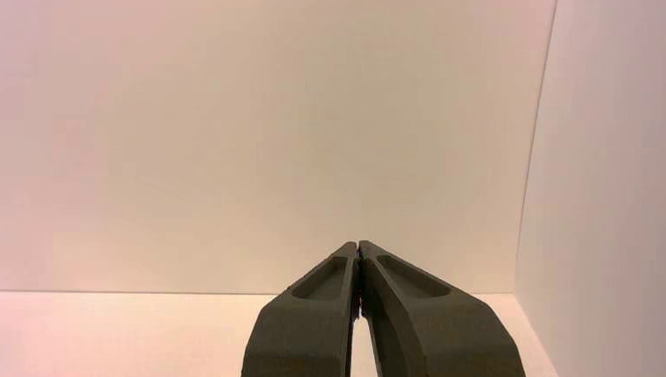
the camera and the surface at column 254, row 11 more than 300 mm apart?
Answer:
yes
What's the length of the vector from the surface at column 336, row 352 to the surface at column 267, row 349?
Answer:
~13 mm
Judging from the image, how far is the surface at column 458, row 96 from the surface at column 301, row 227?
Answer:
~317 mm
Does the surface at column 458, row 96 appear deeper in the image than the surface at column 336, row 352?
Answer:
yes
